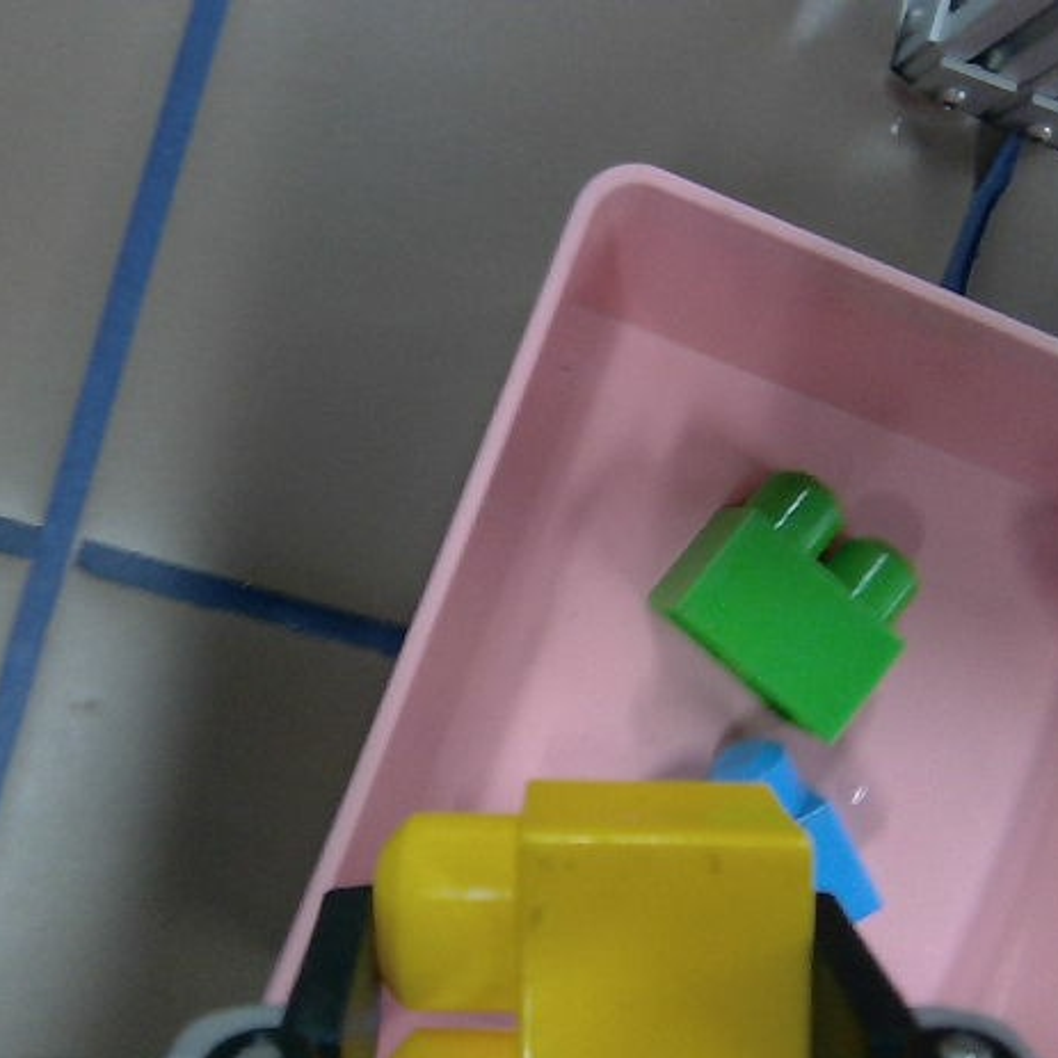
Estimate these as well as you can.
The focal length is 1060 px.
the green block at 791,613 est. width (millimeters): 62
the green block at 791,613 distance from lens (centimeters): 28
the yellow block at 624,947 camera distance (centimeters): 14
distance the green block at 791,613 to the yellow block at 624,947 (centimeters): 16
